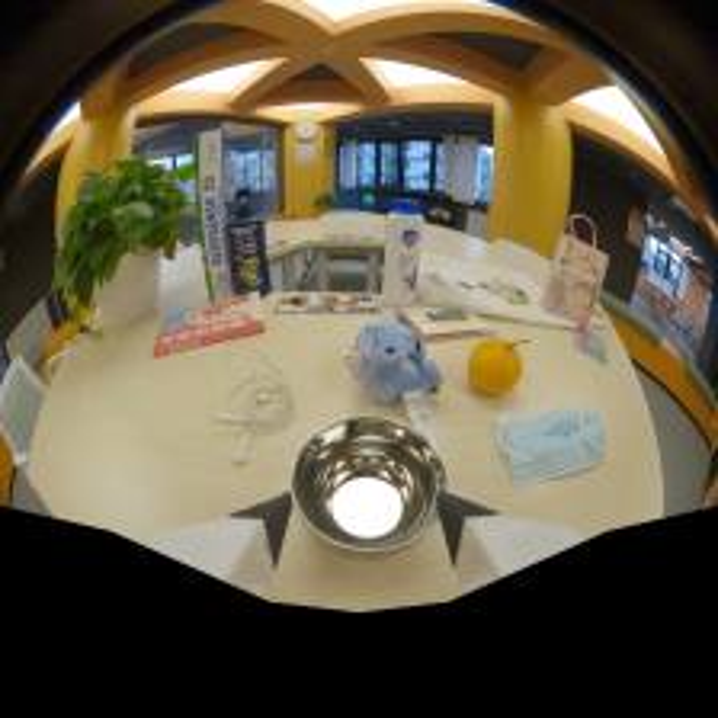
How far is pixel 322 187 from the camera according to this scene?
418.0cm

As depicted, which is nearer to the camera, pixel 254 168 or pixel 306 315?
pixel 306 315

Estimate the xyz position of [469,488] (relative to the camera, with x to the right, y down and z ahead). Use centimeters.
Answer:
(10.4, 12.0, 23.0)

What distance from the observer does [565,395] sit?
332 millimetres

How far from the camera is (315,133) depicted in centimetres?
344.4

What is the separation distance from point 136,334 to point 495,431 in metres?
0.652

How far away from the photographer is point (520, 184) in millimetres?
2126

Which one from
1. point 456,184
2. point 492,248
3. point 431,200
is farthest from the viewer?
point 431,200

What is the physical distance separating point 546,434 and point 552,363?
7.54 inches

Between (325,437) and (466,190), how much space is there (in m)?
4.690

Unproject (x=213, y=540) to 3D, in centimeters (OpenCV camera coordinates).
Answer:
(-4.9, 6.0, 7.0)

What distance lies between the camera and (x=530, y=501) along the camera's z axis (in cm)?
20.9

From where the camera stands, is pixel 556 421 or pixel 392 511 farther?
pixel 556 421

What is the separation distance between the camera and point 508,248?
1.147 metres

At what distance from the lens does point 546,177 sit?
5.960 ft

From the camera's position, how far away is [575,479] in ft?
0.720

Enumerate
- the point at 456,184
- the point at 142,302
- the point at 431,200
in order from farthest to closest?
the point at 431,200 → the point at 456,184 → the point at 142,302

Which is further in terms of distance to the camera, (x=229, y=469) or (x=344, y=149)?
(x=344, y=149)

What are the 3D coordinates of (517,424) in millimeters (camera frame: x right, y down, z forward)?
(183, 74, 281)

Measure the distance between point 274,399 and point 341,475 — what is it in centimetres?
14.4

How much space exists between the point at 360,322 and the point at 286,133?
4944mm

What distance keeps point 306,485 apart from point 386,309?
0.389m

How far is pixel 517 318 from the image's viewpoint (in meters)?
0.508
